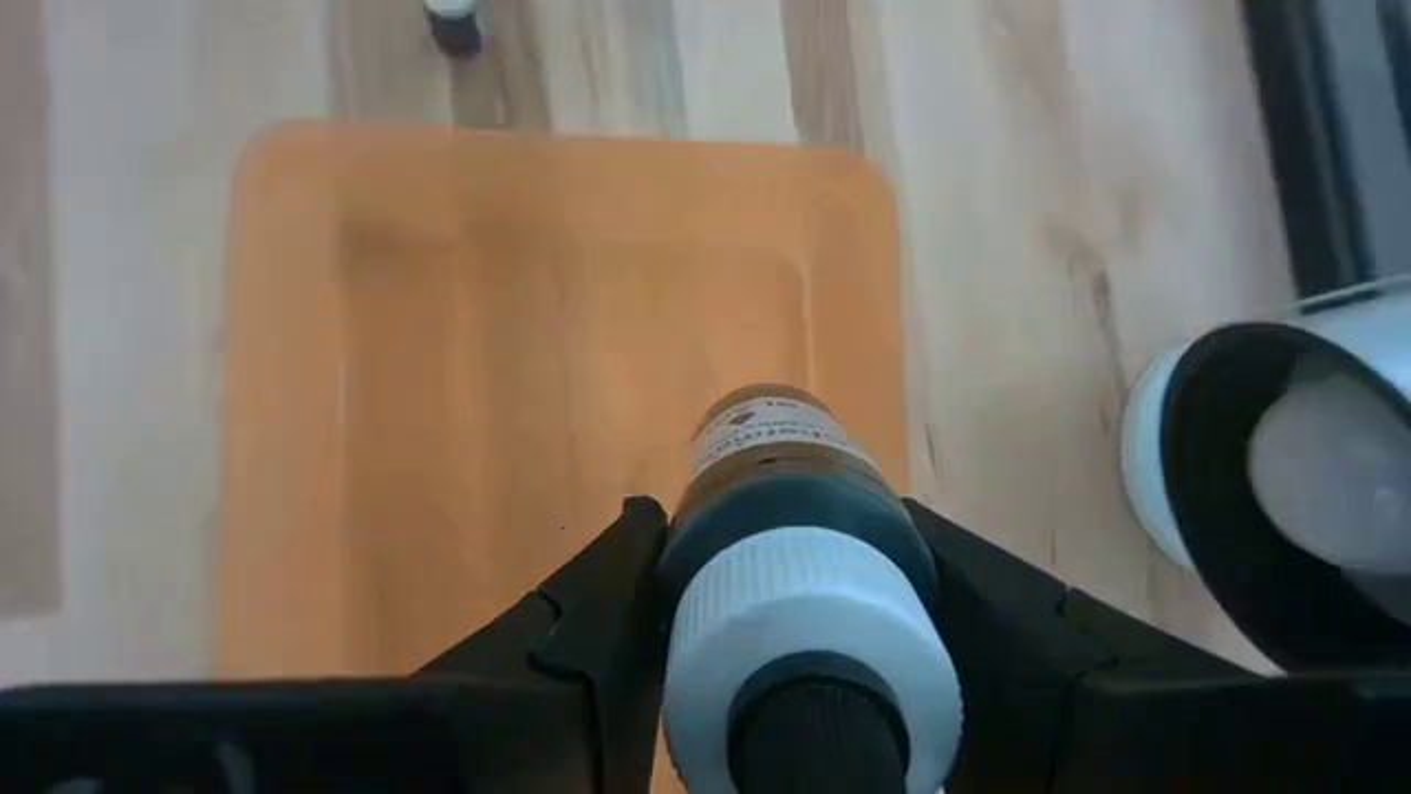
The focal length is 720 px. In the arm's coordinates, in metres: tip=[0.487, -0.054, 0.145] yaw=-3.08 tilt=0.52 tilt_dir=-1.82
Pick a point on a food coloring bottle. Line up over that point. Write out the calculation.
Food coloring bottle: at (777, 477)
Spot straight below the gripper: (777, 523)
Gap right in the picture ≈ -0.008 m
Gap up in the picture ≈ 0.005 m
Picture right, in the arm's axes = (cos(yaw), sin(yaw)) = (cos(-3.08), sin(-3.08)) = (-0.998, -0.062)
Picture up, in the arm's axes = (-sin(yaw), cos(yaw)) = (0.062, -0.998)
Move = gap right * picture right + gap up * picture up = -0.008 * (-0.998, -0.062) + 0.005 * (0.062, -0.998) = (0.008, -0.004) m
Goal = tip + move = (0.487, -0.054) + (0.008, -0.004) = (0.495, -0.058) m
Length of the move = sqrt(0.008^2 + (-0.004)^2) = 0.009 m
Lined up before the move (within 0.02 m)? 0.009 < 0.02, so yes
